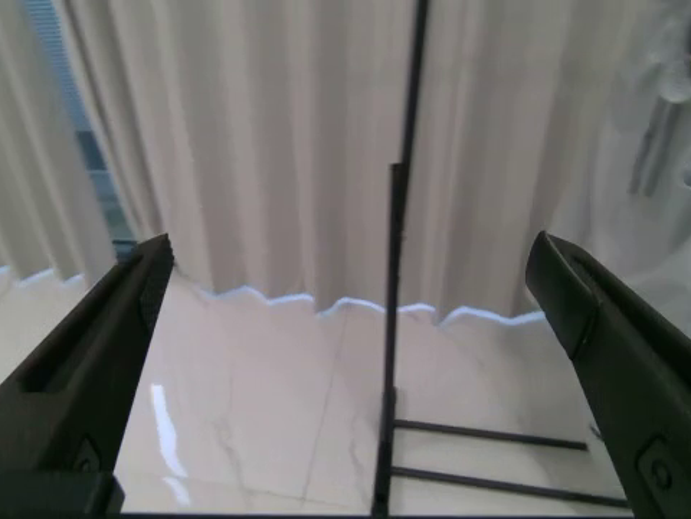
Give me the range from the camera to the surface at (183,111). 1.409 m.
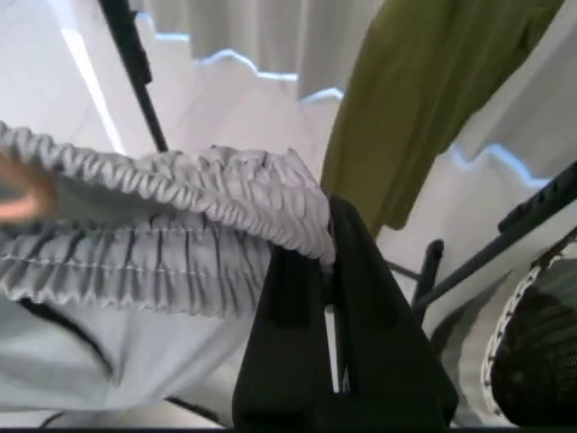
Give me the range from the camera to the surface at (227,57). 1.446 m.
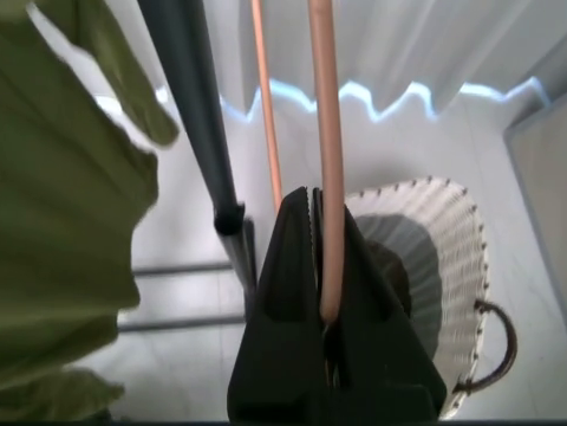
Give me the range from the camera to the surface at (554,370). 1.060 m.
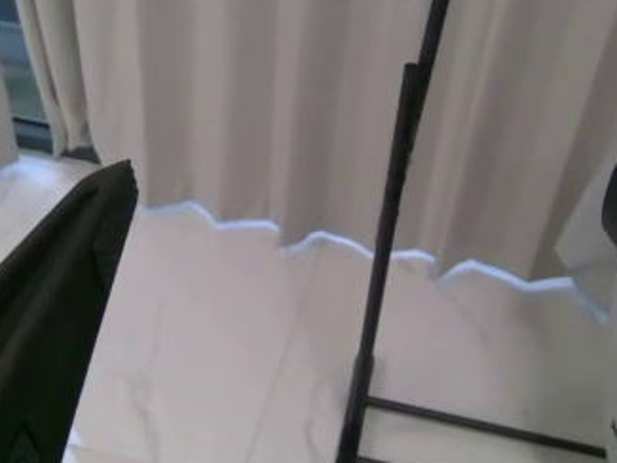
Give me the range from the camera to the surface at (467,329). 1.513 m.
